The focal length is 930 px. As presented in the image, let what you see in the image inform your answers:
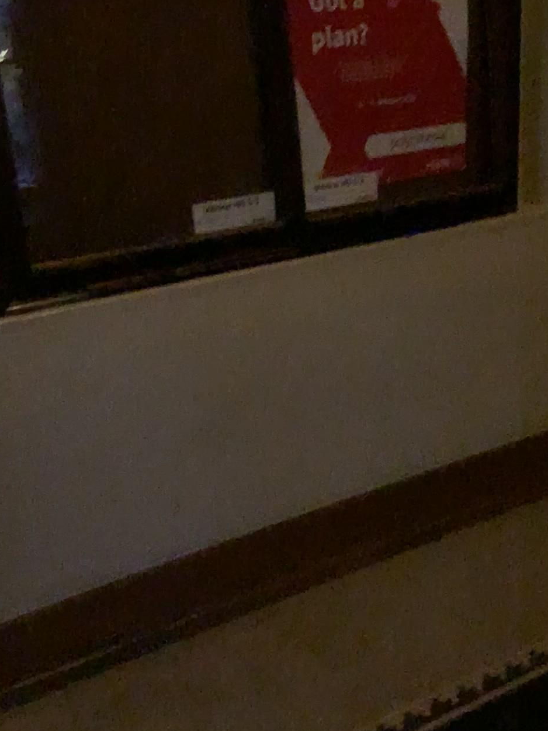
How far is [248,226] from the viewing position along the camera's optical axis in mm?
2429

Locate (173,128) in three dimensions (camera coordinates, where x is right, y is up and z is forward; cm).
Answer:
(-26, 60, 233)

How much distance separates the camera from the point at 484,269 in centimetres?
283

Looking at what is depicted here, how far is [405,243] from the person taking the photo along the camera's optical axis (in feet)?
8.69

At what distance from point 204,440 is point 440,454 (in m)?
0.84

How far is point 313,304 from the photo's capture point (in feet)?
8.35

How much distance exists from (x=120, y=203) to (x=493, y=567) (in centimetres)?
152

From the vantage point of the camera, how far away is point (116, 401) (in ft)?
7.62

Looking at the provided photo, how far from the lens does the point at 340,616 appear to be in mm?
2617

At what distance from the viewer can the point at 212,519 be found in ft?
8.41

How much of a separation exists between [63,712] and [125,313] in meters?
0.98

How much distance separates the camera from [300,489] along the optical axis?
2693 millimetres

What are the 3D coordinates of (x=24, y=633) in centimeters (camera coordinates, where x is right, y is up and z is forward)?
(-62, -67, 236)

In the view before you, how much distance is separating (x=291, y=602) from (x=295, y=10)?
1.63 meters

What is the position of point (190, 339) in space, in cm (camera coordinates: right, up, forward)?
(-21, 7, 238)

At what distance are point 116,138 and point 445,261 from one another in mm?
1043

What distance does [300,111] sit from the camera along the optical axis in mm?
2468

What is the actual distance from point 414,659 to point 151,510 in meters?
0.78
